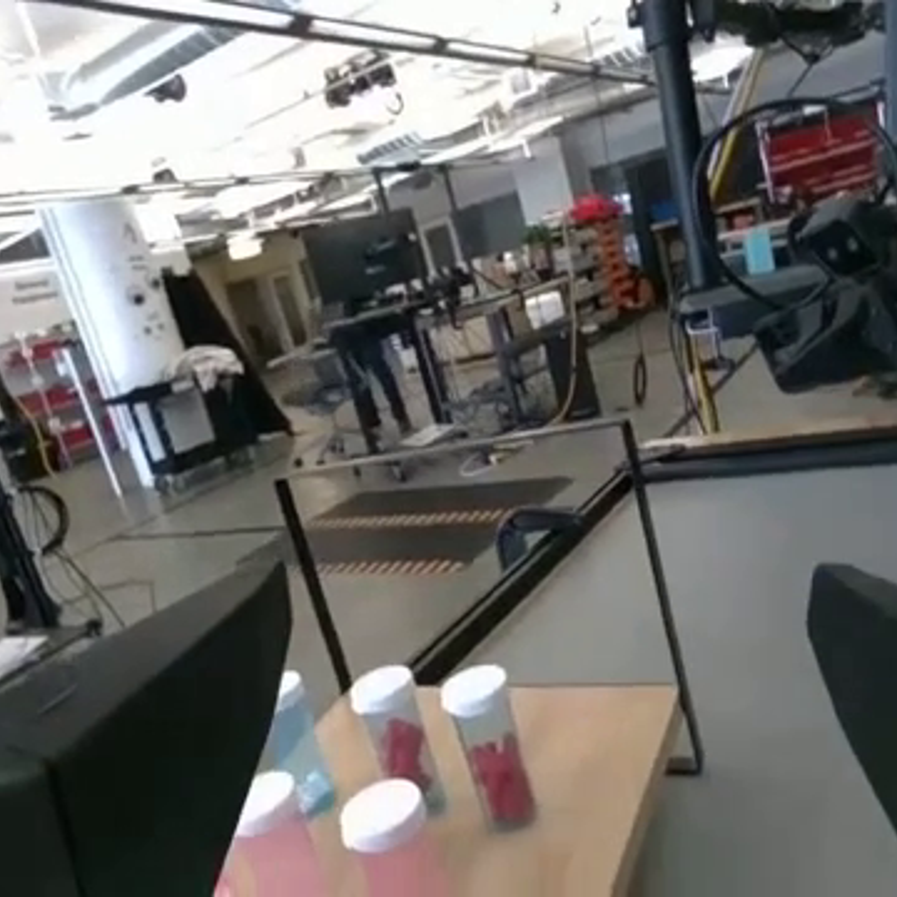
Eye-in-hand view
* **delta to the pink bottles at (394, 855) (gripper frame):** Left: 3.7cm; down: 14.7cm; forward: 9.7cm
